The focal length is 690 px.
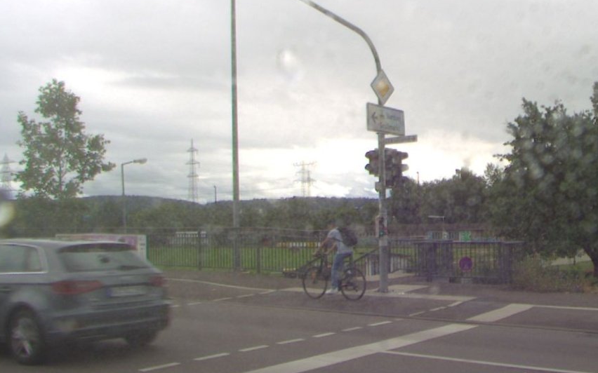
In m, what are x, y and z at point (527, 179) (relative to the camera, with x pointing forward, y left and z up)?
(39.37, -13.53, 0.45)

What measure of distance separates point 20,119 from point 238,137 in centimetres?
1075

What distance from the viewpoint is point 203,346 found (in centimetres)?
937

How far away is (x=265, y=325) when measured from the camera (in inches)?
445

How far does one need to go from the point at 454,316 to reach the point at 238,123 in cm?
1127

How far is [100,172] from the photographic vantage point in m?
30.0

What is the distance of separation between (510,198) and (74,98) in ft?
101

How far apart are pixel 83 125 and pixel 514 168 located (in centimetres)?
2378

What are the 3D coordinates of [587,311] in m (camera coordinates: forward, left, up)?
(11.55, -5.10, -2.13)

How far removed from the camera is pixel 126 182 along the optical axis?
3330 cm

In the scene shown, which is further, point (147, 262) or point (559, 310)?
point (559, 310)

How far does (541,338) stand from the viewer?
938 cm

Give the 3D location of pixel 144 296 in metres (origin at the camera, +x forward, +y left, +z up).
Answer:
(8.38, 1.76, -1.25)

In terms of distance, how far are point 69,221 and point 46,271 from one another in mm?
20156

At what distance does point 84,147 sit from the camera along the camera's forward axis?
2931 cm

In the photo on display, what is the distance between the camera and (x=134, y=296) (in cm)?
831

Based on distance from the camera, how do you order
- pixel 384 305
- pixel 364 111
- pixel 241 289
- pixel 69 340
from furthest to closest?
pixel 241 289
pixel 364 111
pixel 384 305
pixel 69 340

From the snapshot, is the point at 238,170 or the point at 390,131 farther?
the point at 238,170

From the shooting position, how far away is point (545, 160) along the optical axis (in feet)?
131

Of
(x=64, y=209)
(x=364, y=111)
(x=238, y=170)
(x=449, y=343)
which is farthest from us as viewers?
(x=64, y=209)

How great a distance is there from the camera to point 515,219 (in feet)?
143

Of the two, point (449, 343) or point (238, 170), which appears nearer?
point (449, 343)

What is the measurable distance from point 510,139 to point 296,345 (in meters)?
36.4
